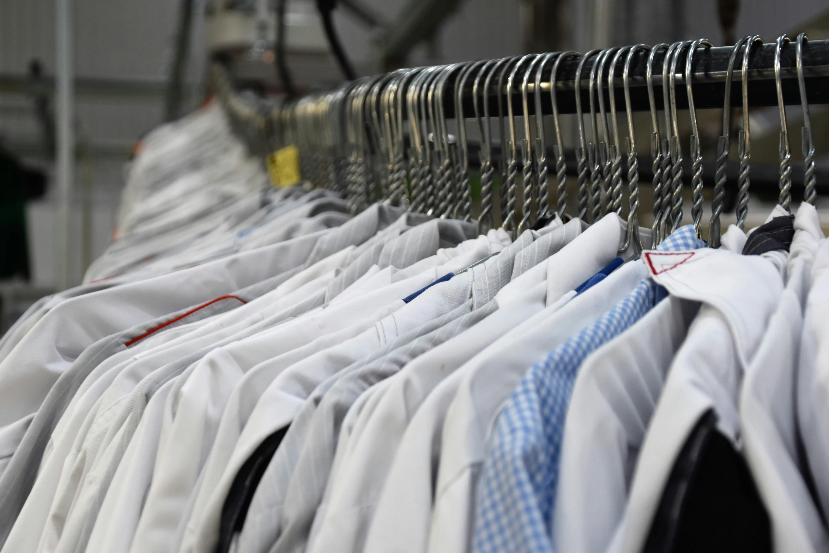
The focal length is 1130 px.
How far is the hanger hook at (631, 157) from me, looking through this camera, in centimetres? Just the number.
64.5

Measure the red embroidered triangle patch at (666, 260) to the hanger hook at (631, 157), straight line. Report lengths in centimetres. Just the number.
11.9

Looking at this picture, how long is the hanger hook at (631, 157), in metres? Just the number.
0.115

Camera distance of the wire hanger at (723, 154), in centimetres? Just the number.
61.3

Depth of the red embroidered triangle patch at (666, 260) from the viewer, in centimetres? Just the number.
54.3

